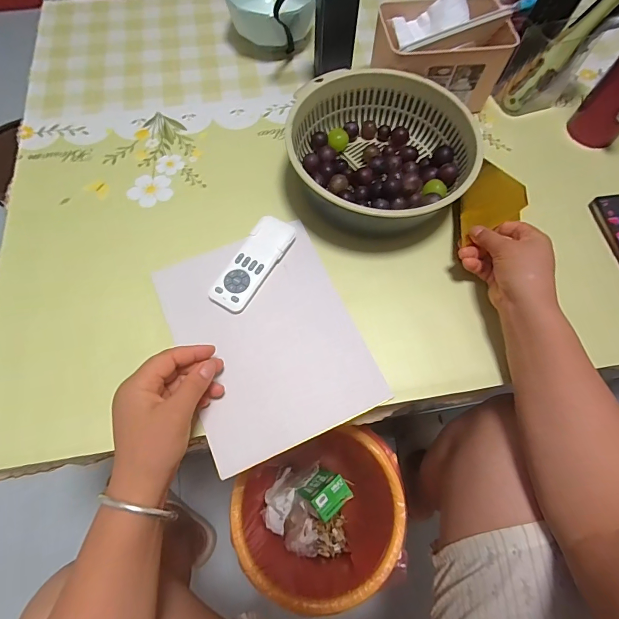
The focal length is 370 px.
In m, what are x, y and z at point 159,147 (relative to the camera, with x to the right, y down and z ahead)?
(-0.211, -0.229, 0.522)

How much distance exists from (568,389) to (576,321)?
0.541m

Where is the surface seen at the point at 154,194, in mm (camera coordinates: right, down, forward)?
(-205, -152, 489)

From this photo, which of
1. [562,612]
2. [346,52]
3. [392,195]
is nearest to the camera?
[562,612]

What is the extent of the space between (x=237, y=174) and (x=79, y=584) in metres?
0.459

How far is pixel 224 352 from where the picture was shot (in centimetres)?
40.0

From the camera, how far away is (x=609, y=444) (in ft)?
1.025

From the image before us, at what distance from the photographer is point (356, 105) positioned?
1.675ft

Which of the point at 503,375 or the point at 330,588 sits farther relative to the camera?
the point at 330,588

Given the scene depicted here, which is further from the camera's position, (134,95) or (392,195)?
(134,95)

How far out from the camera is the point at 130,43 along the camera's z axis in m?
0.610

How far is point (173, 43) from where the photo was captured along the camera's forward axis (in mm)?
615

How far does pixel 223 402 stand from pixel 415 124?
1.455 ft

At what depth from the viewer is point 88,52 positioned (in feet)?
1.968

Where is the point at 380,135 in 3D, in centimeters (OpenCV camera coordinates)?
(10.0, -24.6, 52.1)

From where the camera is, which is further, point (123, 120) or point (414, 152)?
point (123, 120)

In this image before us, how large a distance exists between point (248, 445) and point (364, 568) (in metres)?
0.351

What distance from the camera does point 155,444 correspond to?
29.1 centimetres

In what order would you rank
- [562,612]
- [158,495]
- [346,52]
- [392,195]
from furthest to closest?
[346,52]
[392,195]
[562,612]
[158,495]

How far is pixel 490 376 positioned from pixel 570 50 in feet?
1.424

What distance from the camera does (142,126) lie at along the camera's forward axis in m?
0.539

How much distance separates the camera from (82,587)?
27.1 centimetres

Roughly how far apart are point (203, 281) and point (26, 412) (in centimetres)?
22.4
